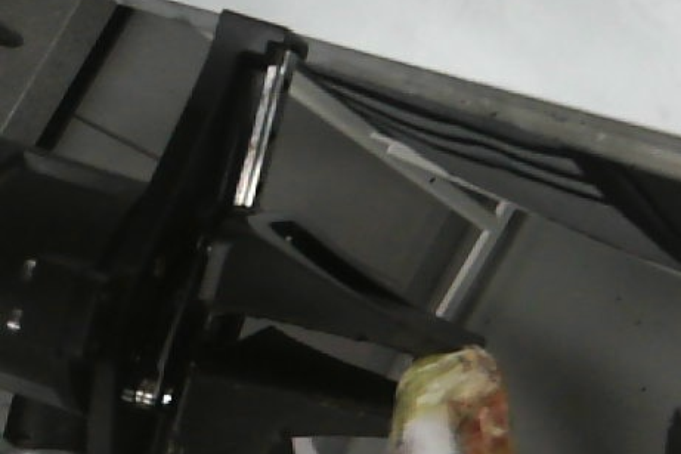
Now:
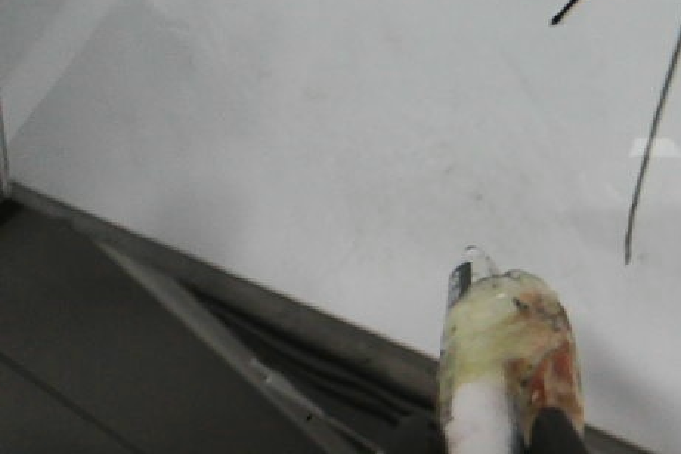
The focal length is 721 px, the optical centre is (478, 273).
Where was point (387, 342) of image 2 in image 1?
[510, 94]
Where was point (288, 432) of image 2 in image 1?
[416, 195]
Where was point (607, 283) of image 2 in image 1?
out of view
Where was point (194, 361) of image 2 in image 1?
[319, 139]
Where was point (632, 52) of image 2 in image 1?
out of view
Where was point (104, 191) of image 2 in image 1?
out of view
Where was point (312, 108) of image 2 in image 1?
out of view
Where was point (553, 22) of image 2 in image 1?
out of view
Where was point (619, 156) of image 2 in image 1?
out of view
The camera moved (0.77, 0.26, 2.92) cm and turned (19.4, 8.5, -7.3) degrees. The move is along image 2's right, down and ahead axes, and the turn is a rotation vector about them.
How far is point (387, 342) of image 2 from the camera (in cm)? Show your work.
In image 1: (510, 94)
Lens distortion: small
With the camera's turn undone = (510, 94) rotated by (-19.4, -8.5, 7.3) degrees = (409, 340)
Disparity in x = 409 - 387 = 22 px
Pixels from centre = 409 - 478 = -69 px
Depth = (focal length * move right - pixels from centre * move ahead) / disparity = (721 * 0.77 - (-69) * 2.92) / 22 = (555.17 - (-201.48)) / 22 = 756.65 / 22 = 34.4 cm
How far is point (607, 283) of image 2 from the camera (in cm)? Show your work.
In image 1: out of view, so can't triangulate
Depth by eye: about 25.0 cm
